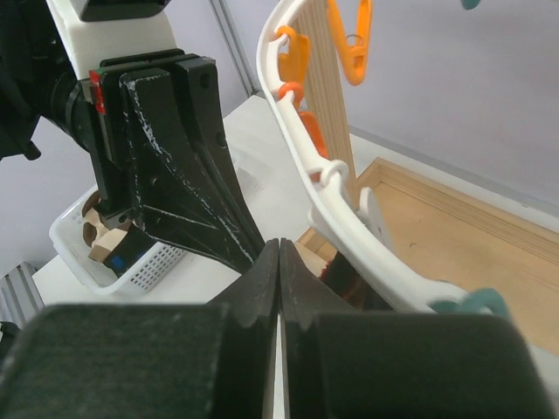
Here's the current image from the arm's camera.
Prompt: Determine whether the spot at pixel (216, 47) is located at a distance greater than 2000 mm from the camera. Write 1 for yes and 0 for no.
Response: 0

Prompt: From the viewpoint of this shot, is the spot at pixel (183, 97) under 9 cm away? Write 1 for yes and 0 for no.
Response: 0

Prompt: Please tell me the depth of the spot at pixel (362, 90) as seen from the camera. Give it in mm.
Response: 678 mm.

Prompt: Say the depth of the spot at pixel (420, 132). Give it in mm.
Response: 643 mm.

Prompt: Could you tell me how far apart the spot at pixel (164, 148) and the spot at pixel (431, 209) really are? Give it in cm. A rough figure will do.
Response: 52 cm.

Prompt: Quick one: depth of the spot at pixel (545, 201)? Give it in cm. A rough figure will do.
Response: 55 cm.

